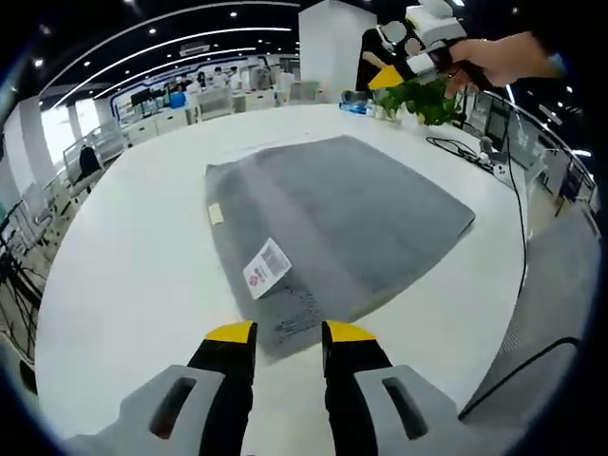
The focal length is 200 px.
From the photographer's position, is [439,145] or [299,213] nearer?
[299,213]

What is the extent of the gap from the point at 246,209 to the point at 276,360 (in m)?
0.19

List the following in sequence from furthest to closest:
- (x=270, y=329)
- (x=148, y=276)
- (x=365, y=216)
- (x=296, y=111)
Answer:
(x=296, y=111) → (x=365, y=216) → (x=148, y=276) → (x=270, y=329)

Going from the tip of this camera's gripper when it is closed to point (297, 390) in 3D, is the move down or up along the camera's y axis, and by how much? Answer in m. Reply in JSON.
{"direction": "down", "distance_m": 0.060}

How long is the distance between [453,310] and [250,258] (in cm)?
21.4

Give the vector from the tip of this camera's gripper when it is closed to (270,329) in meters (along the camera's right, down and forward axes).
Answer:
(-0.019, 0.026, 0.020)

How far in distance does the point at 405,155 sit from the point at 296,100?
261.6 cm

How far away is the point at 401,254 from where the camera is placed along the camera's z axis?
200mm

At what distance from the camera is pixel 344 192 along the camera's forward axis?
288 mm

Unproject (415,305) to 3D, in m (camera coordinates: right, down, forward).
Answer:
(0.108, 0.068, 0.154)

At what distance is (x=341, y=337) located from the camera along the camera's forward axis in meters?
0.09

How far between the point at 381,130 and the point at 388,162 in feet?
1.07

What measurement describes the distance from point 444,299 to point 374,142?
0.46 meters

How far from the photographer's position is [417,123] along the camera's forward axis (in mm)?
653

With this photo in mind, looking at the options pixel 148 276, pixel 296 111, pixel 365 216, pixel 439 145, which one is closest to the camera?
pixel 148 276

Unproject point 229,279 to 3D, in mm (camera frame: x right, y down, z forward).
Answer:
(-64, 45, 178)

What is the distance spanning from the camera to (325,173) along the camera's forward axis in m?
0.33

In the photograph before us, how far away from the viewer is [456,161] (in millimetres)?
457

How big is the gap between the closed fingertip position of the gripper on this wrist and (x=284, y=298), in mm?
42

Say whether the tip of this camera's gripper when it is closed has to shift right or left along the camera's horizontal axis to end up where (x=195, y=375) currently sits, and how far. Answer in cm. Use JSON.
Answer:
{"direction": "left", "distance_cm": 3.5}

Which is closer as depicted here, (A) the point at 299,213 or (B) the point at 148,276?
(B) the point at 148,276

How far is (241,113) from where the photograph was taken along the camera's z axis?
853mm

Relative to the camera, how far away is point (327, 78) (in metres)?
2.65

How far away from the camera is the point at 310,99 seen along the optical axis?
2.51m

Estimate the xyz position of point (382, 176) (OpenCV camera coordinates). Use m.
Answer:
(0.152, -0.100, 0.331)

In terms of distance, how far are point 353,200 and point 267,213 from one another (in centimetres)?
12.0

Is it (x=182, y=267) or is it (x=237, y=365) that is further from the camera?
(x=182, y=267)
